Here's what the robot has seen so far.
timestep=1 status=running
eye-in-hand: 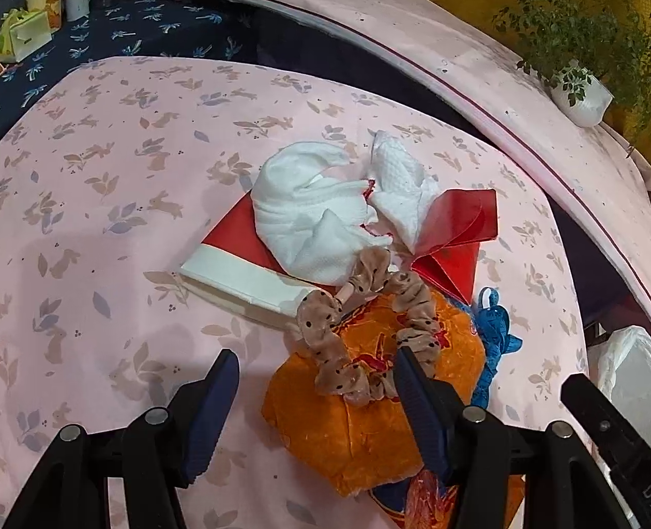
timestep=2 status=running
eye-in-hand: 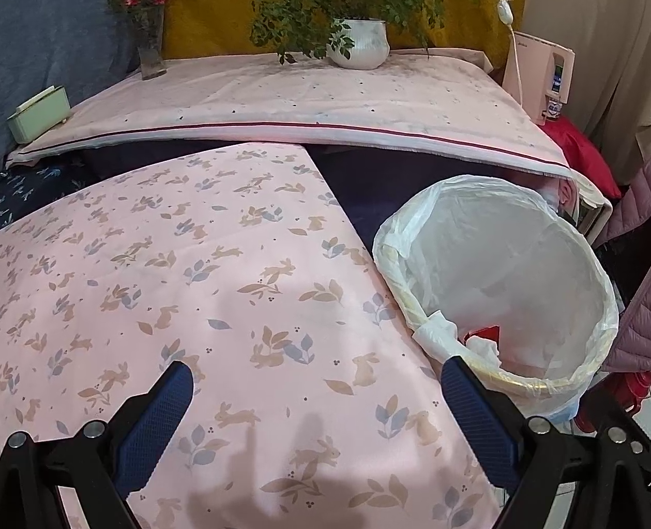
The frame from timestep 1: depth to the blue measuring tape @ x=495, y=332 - 19 cm.
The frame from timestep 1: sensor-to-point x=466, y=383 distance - 15 cm.
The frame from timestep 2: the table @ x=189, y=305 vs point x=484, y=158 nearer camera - The table @ x=189, y=305.
